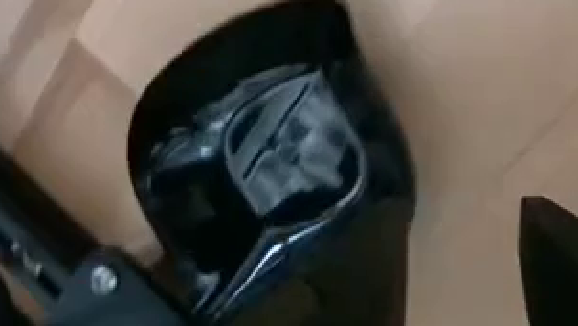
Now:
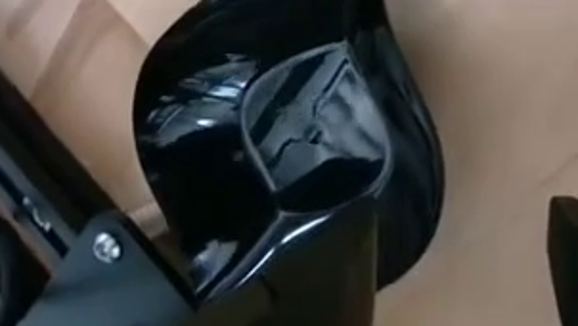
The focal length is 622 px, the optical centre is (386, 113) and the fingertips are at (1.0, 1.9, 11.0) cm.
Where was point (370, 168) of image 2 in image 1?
[346, 181]
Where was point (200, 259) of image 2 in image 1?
[199, 277]
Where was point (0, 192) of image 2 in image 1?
out of view
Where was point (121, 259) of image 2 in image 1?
[118, 290]
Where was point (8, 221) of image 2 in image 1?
out of view
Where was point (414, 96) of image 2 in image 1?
[386, 114]
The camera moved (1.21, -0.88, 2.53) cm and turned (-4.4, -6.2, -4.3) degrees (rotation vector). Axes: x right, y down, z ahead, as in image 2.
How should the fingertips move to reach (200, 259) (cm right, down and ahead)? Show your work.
In image 1: (199, 277)
Lens distortion: small
With the camera's turn undone = (199, 277) rotated by (4.4, 6.2, 4.3) degrees = (263, 212)
Disparity in x = 263 - 200 = 63 px
Pixels from centre = 263 - 386 = -123 px
Depth = (focal length × move right - pixels from centre × move ahead) / disparity = (622 × 1.21 - (-123) × 2.53) / 63 = (752.62 - (-311.19)) / 63 = 1063.81 / 63 = 16.9 cm
Right of the camera = (x - centre x) × depth / focal length = (200 - 386) × 16.9 / 622 = -5.1 cm
Down from the camera = (y - centre y) × depth / focal length = (259 - 113) × 16.9 / 622 = 4.0 cm
From the fingertips = (right, down, depth) - fingertips = (-5.1, 4.0, 16.9) - (1.0, 1.9, 11.0) = (-6.1, 2.1, 5.9) cm
If I closed now, would that point be between the fingertips? no
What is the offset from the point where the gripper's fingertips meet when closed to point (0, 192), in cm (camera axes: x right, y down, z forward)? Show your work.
In image 1: out of view, so can't triangulate
Estimated depth ≈ 21.2 cm
Right of the camera = (x - centre x) × depth / focal length = (0 - 386) × 21.2 / 622 = -13.2 cm
Down from the camera = (y - centre y) × depth / focal length = (192 - 113) × 21.2 / 622 = 2.7 cm
From the fingertips = (right, down, depth) - fingertips = (-13.2, 2.7, 21.2) - (1.0, 1.9, 11.0) = (-14.2, 0.8, 10.2) cm
If I closed now, would that point be between the fingertips? no
